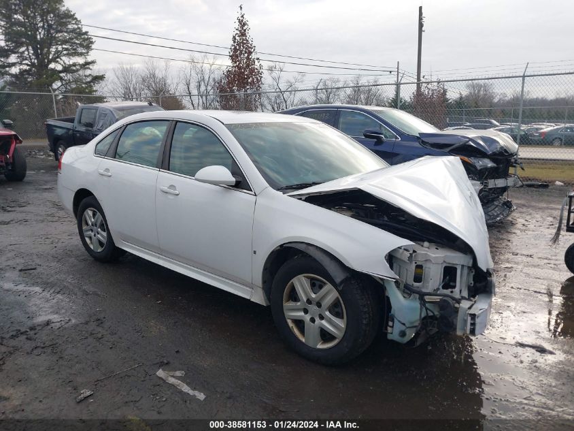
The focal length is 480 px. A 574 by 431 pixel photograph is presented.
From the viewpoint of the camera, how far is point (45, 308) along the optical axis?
4220 mm

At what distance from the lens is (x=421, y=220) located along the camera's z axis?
318cm

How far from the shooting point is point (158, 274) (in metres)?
5.06

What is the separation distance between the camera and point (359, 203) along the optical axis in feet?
11.2

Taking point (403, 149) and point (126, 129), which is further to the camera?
point (403, 149)

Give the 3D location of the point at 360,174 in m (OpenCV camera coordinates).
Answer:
(0.59, -0.33, 3.88)

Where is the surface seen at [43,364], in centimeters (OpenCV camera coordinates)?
(-168, 103, 330)

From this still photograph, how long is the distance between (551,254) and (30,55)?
37.9 m

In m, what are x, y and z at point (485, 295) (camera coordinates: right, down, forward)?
(1.32, 0.53, 3.17)

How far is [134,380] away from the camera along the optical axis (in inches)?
122

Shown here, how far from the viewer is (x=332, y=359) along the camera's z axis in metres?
3.16

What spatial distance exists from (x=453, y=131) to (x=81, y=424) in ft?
22.9

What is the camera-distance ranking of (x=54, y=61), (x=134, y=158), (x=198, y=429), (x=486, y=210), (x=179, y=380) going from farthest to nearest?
(x=54, y=61) → (x=486, y=210) → (x=134, y=158) → (x=179, y=380) → (x=198, y=429)

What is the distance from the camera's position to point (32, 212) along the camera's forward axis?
326 inches

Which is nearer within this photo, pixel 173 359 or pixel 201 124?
pixel 173 359

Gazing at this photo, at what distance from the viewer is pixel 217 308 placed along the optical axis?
13.9ft

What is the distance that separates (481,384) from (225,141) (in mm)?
2577

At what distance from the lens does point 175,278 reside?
16.2 feet

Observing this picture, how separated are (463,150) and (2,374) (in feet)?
21.3

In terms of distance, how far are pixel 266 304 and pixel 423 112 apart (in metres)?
10.7

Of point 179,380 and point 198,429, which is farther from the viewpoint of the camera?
point 179,380

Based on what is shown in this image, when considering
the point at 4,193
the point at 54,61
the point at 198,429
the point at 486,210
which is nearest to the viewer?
the point at 198,429

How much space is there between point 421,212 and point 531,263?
325 centimetres
